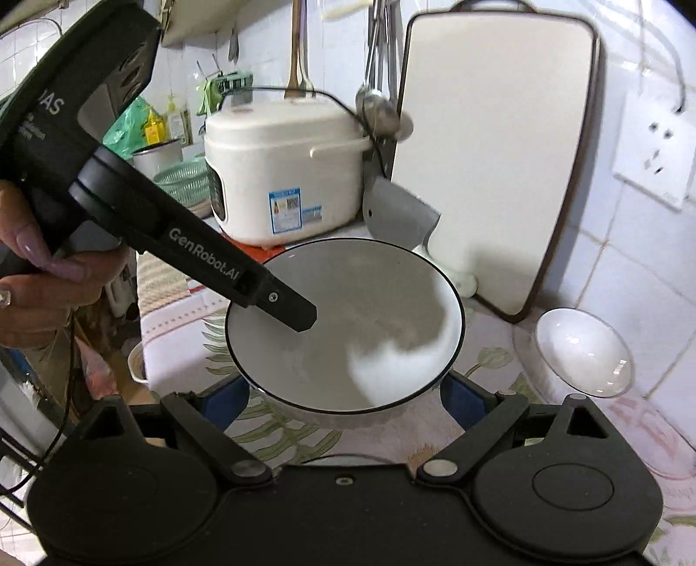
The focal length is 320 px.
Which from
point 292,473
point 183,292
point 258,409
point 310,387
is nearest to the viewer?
point 292,473

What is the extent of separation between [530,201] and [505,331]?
0.151 metres

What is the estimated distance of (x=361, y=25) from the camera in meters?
0.421

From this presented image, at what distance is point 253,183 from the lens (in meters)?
0.413

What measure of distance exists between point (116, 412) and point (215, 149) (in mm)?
427

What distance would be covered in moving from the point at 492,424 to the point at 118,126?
189.8 centimetres

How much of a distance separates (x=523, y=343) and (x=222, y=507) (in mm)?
363

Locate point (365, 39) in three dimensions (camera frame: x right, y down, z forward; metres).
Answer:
(0.040, -0.461, 0.433)

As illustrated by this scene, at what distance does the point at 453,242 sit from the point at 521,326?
140mm

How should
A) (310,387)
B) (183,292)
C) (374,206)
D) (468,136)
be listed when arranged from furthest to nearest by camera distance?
1. (374,206)
2. (183,292)
3. (468,136)
4. (310,387)

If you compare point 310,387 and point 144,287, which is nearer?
point 310,387

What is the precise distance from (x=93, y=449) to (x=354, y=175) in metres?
0.502

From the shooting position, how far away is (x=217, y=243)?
10.3 centimetres

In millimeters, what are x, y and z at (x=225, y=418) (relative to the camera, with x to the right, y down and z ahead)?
(-43, 43, 108)

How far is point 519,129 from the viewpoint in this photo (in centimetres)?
27.6

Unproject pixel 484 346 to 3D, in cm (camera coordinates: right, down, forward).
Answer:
(15.5, 4.9, 32.9)

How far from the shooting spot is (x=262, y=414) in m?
0.276

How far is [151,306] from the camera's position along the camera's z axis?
1.312ft

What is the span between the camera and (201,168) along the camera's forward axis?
0.592m

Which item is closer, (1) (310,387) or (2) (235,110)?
(1) (310,387)

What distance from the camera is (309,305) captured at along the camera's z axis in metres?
0.156

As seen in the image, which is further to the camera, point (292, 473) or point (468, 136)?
point (468, 136)

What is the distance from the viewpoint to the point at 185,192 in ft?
1.901
